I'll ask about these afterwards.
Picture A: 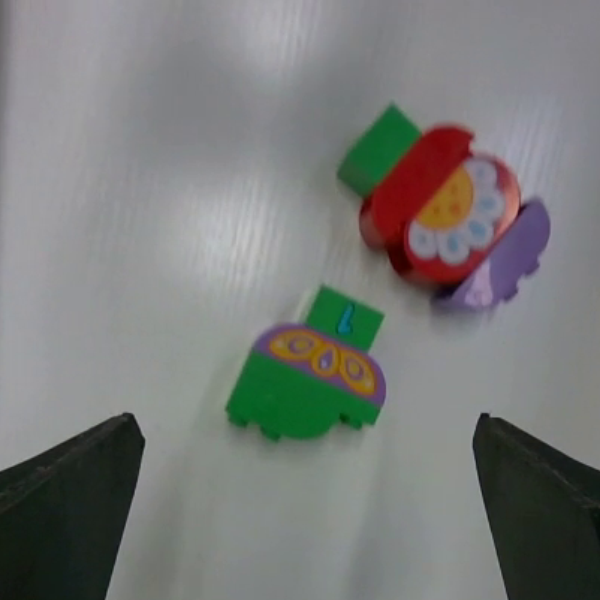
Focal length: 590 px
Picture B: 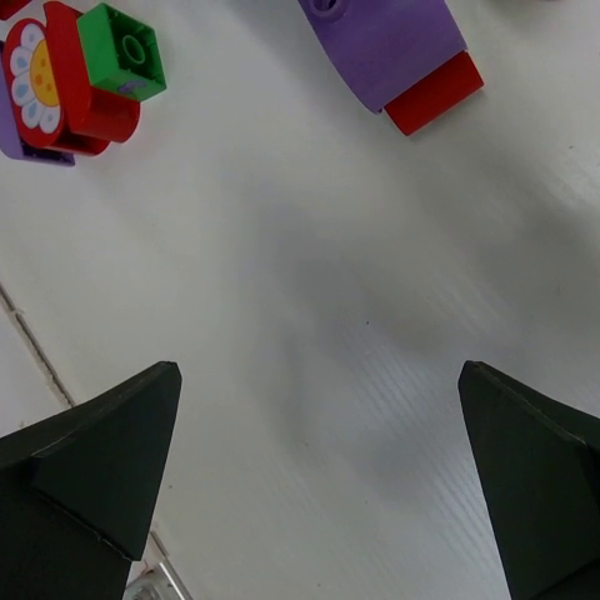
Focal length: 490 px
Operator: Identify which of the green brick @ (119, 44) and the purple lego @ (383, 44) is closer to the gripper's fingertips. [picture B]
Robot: The purple lego.
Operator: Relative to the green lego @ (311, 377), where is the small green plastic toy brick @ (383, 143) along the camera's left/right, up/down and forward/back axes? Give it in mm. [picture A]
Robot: Right: 31 mm / up: 103 mm / forward: 0 mm.
